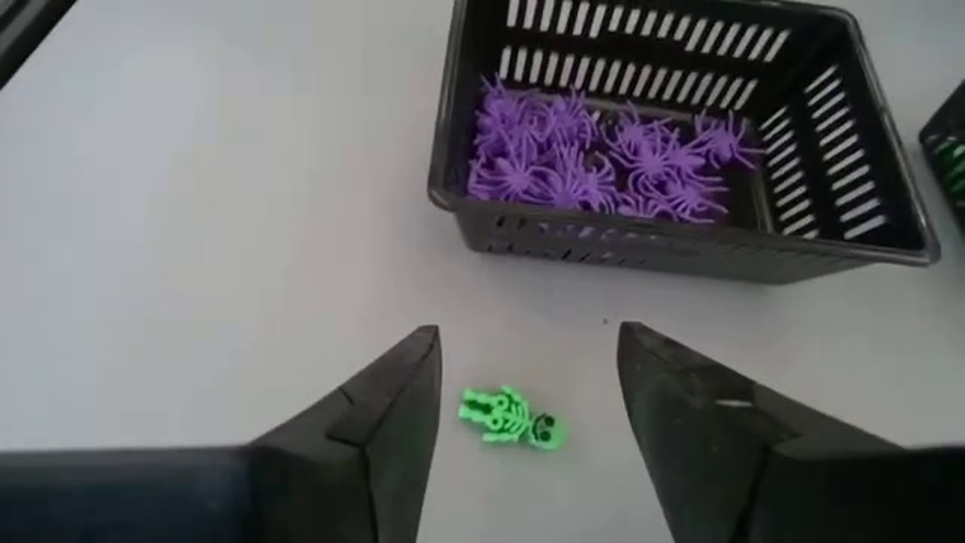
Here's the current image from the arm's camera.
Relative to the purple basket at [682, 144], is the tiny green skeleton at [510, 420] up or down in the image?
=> down
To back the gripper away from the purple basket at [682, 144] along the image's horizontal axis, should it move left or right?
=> left
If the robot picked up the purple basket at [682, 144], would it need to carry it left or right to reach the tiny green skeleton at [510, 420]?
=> left
